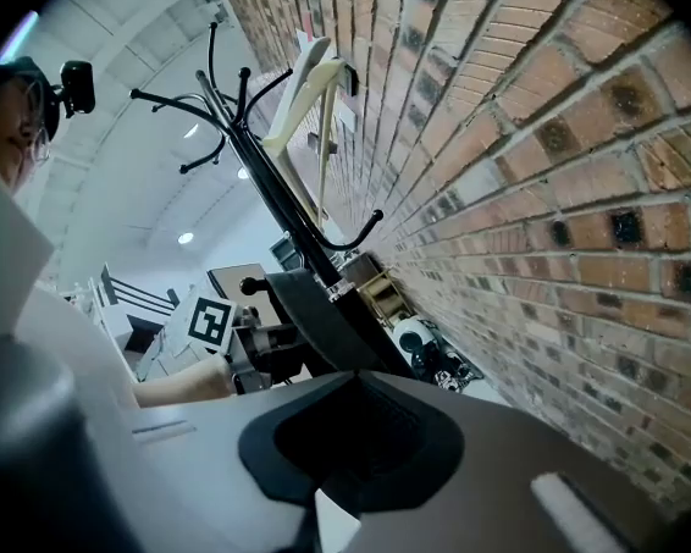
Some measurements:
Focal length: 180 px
Q1. How much deeper does the surface at [432, 372] sit in the image than the surface at [474, 148]? A rough figure will do.
A1. 78 centimeters.

Q2. What distance is the surface at [481, 189] from the camera at? A rough figure will do.
A2. 26 centimeters.

Q3. Relative to the camera, is the surface at [448, 226] nearer than the surface at [497, 142]? Write 1 for yes and 0 for no.
A3. 0

Q4. Is the surface at [438, 310] in front of the surface at [214, 374], as seen from the camera? Write 1 for yes and 0 for no.
A4. 0

